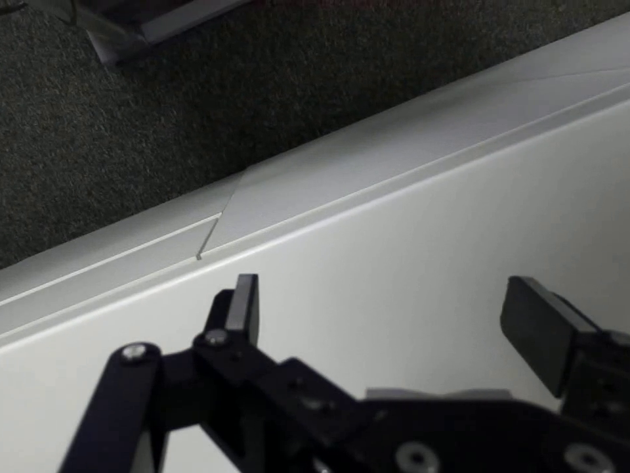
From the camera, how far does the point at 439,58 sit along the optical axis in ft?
3.763

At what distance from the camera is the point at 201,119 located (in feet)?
3.778

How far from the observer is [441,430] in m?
0.089

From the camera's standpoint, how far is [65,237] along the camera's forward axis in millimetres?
1206

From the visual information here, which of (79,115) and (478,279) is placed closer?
(478,279)

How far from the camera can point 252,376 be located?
98 millimetres

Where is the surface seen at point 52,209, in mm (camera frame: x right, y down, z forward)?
(-661, -69, 1188)

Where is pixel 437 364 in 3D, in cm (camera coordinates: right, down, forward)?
(9.8, 10.3, 39.0)

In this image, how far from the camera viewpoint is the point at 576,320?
0.135m

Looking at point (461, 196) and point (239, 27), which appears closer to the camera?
point (461, 196)

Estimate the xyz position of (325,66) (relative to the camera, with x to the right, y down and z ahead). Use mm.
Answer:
(25, -399, 1135)

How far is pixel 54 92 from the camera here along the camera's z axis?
112.5 cm

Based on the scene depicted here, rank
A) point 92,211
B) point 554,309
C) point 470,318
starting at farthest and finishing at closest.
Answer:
1. point 92,211
2. point 470,318
3. point 554,309

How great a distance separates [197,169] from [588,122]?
3.176ft

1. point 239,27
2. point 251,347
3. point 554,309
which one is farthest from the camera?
point 239,27

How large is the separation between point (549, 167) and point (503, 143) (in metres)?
0.037

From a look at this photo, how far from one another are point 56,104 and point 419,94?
0.869 m

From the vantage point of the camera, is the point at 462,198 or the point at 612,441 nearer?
the point at 612,441

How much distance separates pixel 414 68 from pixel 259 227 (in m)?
0.882

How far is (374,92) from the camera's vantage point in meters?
1.156

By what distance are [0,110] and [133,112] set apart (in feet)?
1.037

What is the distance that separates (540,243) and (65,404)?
387mm

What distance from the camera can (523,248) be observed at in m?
0.367
